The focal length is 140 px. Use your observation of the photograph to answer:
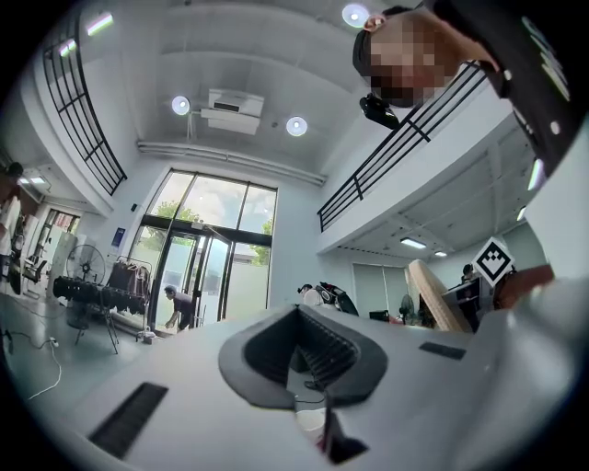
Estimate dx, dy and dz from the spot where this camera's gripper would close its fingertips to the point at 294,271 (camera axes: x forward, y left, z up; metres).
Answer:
(3.087, 0.025, -0.799)

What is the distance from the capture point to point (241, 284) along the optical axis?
2.913 meters

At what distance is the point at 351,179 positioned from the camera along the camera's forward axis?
2841mm

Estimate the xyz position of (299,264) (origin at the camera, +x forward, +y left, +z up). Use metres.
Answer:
(3.314, -0.117, -0.700)

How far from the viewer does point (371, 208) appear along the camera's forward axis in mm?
2106

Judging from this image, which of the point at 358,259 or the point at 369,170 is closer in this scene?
the point at 369,170

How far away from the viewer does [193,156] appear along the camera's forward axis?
3246mm

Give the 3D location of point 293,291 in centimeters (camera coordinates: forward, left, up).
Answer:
(301.3, 3.7, -125.9)

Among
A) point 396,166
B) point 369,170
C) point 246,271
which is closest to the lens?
point 396,166

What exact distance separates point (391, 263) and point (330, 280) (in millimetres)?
2918

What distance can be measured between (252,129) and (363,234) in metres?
3.918

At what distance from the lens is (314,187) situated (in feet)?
14.944

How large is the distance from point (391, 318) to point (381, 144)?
14.706ft

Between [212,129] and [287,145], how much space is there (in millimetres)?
2558

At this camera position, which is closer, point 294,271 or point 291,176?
point 294,271

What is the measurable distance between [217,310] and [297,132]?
452.1cm

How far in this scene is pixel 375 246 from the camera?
372.7cm

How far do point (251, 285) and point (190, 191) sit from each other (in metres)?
3.109

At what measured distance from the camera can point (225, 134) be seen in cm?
366.6

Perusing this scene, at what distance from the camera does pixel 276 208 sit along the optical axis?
373.3 cm

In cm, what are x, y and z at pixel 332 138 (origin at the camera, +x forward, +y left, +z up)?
(360.1, -114.1, 293.6)

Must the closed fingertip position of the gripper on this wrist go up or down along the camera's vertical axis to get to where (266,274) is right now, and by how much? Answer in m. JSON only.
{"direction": "down", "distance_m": 0.873}

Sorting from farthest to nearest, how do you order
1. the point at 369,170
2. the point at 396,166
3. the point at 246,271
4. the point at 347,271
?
1. the point at 347,271
2. the point at 246,271
3. the point at 369,170
4. the point at 396,166

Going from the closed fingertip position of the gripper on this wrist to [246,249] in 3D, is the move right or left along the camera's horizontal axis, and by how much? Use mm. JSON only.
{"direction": "left", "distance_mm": 1188}

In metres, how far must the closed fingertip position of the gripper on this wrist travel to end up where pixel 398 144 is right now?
3.005

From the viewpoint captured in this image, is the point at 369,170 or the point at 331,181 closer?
the point at 369,170

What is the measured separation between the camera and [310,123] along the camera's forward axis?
3.518 meters
